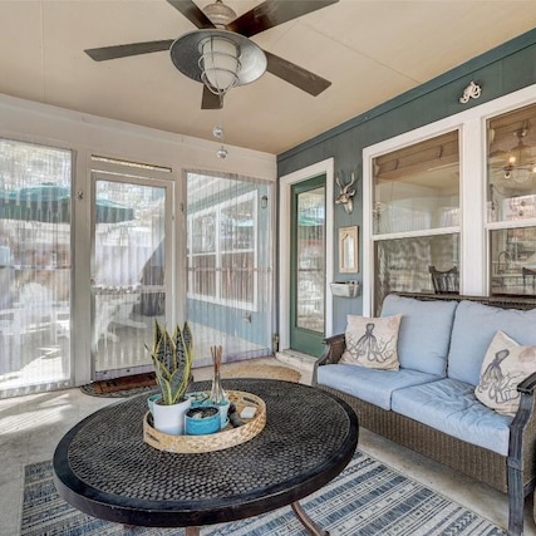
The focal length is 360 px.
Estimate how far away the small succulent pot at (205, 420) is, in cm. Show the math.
Opposite edges: (184, 420), (221, 421)
Real span ≈ 14.7 cm
Apparent span = √((221 − 184)² + (421 − 420)²) = 37 px
Depth = focal length × real span ÷ apparent span = 360 × 14.7 ÷ 37 = 143.0 cm
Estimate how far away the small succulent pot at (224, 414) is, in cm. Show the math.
Opposite edges: (223, 398), (227, 426)
Real span ≈ 11.8 cm
Apparent span = √((227 − 223)² + (426 − 398)²) = 28 px
Depth = focal length × real span ÷ apparent span = 360 × 11.8 ÷ 28 = 151.7 cm
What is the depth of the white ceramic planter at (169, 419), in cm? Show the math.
Opposite edges: (152, 406), (190, 406)
Real span ≈ 15.2 cm
Apparent span = 190 − 152 = 38 px
Depth = focal length × real span ÷ apparent span = 360 × 15.2 ÷ 38 = 144.0 cm
